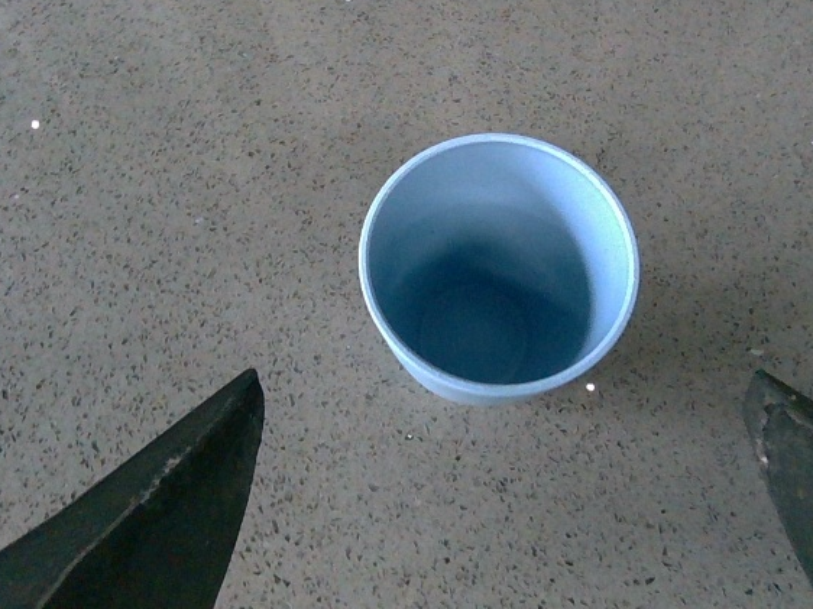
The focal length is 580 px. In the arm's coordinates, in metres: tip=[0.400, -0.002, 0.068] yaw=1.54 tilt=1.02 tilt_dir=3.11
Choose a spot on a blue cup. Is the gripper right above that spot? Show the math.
Blue cup: at (498, 248)
Where the gripper would land: (457, 502)
Gap right in the picture: about 0.014 m
Gap up in the picture: about 0.089 m
Picture right, in the arm's axes = (cos(yaw), sin(yaw)) = (cos(1.54), sin(1.54)) = (0.031, 1.000)
Picture up, in the arm's axes = (-sin(yaw), cos(yaw)) = (-1.000, 0.031)
Move = gap right * picture right + gap up * picture up = 0.014 * (0.031, 1.000) + 0.089 * (-1.000, 0.031) = (-0.089, 0.017) m
Goal = tip + move = (0.400, -0.002) + (-0.089, 0.017) = (0.311, 0.015) m
Length of the move = sqrt((-0.089)^2 + 0.017^2) = 0.091 m
Lined up (within 0.02 m)? 0.091 >= 0.02, so no
